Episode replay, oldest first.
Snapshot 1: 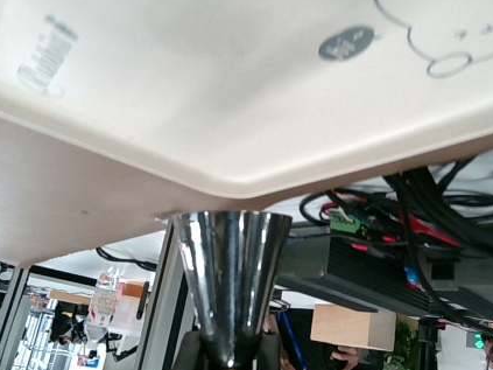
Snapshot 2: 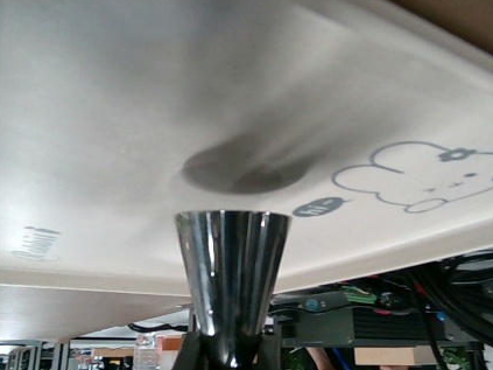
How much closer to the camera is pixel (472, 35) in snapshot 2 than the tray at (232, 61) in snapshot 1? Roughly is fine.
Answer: 13 cm
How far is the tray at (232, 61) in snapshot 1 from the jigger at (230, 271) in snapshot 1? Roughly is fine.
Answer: Approximately 11 cm
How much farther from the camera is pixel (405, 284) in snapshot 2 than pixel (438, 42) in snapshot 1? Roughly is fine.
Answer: 17 cm
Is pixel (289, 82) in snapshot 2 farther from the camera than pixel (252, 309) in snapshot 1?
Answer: No
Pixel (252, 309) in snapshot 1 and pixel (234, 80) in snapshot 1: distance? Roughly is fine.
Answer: Approximately 13 cm
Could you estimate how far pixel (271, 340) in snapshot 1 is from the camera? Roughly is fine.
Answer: Approximately 15 cm
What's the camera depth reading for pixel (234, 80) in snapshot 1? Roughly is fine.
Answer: Approximately 23 cm
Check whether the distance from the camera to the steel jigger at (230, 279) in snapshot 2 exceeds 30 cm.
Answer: No
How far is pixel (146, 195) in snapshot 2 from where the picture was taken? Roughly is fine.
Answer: Approximately 17 cm
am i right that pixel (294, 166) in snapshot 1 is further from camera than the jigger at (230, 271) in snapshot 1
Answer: Yes
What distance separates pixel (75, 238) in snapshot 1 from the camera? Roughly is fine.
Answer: Approximately 80 cm
